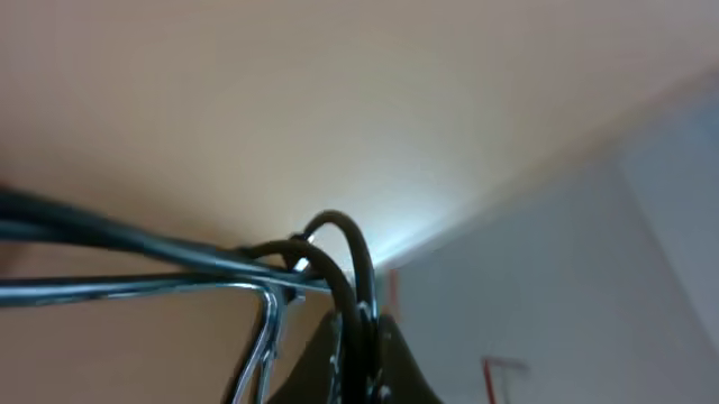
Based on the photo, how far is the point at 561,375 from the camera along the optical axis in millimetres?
1060

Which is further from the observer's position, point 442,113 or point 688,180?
point 688,180

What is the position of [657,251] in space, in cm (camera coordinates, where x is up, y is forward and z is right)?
(-13.3, 97.9, 80.9)

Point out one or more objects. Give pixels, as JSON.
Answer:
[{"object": "cables", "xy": [362, 269]}]

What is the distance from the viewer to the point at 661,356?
932 millimetres

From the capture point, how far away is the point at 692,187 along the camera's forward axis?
3.113 ft

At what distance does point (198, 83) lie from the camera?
0.42 metres

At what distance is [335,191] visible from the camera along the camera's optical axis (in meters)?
0.59

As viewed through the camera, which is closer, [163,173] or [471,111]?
[471,111]

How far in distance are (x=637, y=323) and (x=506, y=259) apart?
385 millimetres

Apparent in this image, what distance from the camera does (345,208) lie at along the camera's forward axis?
63.2 centimetres

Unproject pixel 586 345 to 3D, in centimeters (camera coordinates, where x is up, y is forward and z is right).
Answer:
(-40.9, 103.6, 65.2)

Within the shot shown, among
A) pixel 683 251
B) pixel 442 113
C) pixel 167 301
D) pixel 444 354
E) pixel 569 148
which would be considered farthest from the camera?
pixel 444 354

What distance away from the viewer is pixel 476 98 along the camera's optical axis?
1.401 ft

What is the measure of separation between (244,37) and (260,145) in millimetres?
165

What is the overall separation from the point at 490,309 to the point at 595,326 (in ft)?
1.01

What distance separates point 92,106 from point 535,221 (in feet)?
3.87

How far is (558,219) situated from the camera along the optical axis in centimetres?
114.0
